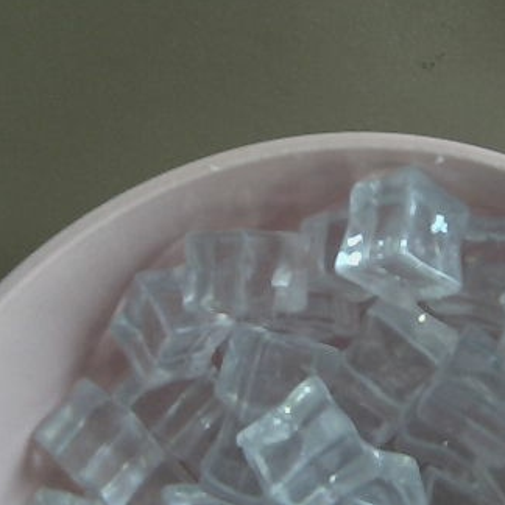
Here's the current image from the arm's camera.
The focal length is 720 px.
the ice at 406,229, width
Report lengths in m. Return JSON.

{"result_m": 0.026}

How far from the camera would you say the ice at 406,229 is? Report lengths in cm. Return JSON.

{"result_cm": 16.4}

